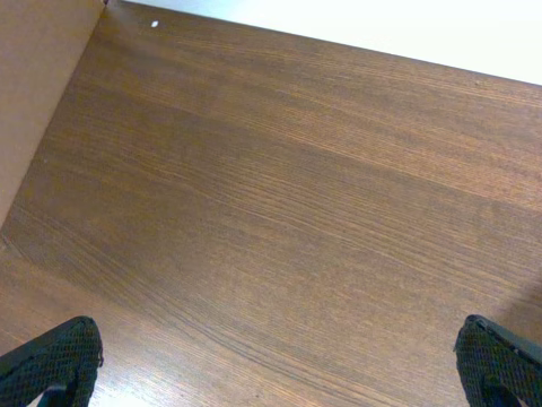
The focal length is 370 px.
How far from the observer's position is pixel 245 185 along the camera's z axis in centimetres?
47.7

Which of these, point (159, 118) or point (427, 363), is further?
point (159, 118)

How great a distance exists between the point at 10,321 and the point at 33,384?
56.2cm

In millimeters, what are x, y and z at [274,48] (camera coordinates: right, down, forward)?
(6, -216, 510)

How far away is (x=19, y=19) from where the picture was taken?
496 mm

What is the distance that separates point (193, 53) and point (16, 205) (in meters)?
0.35

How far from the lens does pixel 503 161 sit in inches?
16.13

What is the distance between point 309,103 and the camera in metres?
0.48

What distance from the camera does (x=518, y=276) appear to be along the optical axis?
38.2 centimetres

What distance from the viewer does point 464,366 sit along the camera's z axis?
0.09 metres

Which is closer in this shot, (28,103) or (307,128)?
(307,128)

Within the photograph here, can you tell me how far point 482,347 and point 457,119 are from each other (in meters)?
0.41

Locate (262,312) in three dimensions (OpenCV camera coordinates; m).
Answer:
(-0.010, 0.130, 0.438)

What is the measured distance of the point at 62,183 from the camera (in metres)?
0.55

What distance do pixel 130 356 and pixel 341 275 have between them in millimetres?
285

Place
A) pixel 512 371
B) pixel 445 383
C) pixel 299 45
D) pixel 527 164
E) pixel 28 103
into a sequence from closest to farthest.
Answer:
1. pixel 512 371
2. pixel 445 383
3. pixel 527 164
4. pixel 299 45
5. pixel 28 103

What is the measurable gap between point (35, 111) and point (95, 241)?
22.1cm

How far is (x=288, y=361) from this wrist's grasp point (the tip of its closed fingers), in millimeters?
356

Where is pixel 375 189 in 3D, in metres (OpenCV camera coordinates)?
(0.126, -0.017, 0.437)

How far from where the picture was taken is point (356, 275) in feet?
1.38

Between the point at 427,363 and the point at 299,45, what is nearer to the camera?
the point at 427,363

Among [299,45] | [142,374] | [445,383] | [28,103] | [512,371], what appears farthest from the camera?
[28,103]

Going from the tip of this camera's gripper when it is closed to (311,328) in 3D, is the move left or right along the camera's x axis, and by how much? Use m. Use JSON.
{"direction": "right", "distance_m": 0.044}

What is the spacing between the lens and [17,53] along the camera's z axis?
50.7cm

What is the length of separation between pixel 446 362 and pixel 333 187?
22.9 cm

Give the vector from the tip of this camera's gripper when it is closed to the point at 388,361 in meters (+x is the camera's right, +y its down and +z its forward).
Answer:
(0.127, 0.138, 0.299)

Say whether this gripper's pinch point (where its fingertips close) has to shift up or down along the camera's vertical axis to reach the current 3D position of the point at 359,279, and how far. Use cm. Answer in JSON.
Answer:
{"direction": "down", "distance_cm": 5.4}
